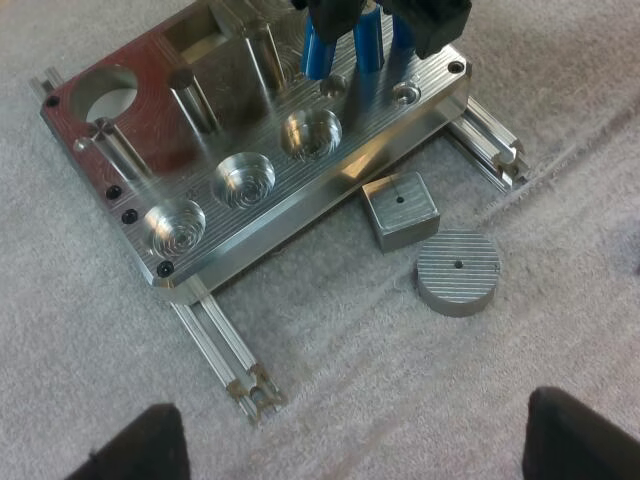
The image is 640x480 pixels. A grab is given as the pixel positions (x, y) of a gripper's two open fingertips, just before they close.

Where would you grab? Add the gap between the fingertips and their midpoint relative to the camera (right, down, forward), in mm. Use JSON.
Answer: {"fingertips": [[236, 73], [295, 54]], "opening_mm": 40, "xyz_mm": [-43, -122, 399]}

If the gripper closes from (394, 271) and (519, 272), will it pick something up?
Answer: Yes

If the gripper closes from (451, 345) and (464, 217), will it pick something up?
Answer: Yes

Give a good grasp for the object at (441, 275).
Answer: [[400, 270], [513, 287]]

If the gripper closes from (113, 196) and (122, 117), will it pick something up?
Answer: Yes

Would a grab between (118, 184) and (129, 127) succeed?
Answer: Yes

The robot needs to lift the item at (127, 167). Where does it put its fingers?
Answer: [[97, 174], [148, 137]]

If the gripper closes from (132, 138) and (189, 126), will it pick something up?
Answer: No

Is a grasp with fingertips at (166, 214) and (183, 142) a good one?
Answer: No

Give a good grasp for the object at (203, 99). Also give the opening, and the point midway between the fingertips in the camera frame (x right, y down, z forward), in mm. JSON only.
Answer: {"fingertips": [[170, 124], [224, 97]], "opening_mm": 39, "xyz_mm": [-87, -90, 393]}

